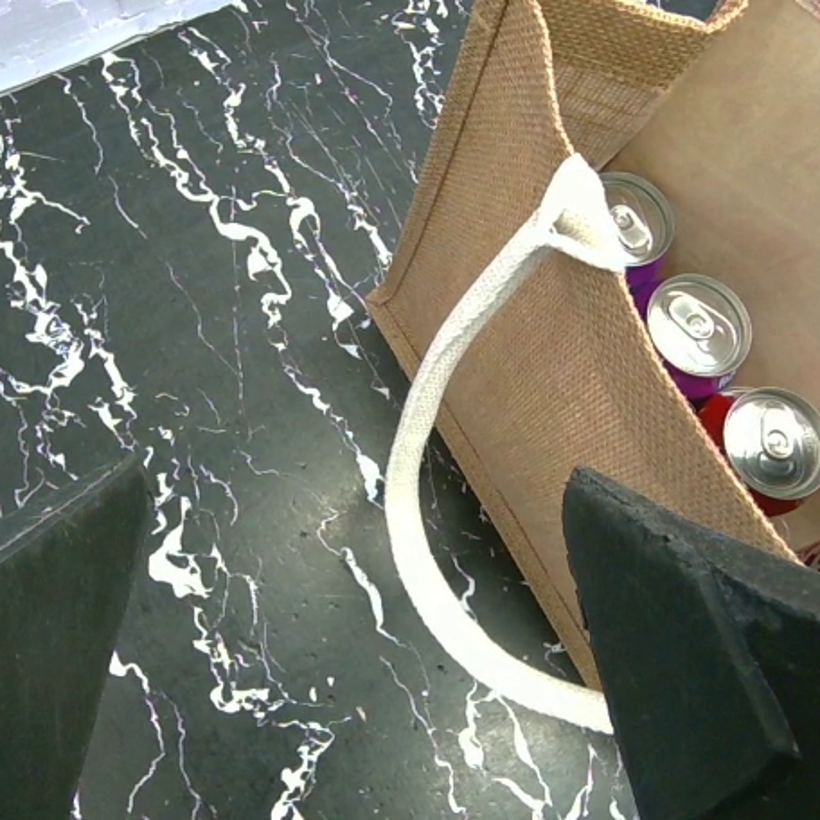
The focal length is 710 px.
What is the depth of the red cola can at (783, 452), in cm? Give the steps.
True size ≈ 5.7 cm
Edges: (740, 389), (811, 492)
Size in the image = √((811 − 740)² + (492 − 389)²) = 125 px
Distance = focal length × true size / size in the image = 710 × 5.7 / 125 = 32.4 cm
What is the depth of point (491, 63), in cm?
24.3
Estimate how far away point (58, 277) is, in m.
0.450
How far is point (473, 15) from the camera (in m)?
0.238
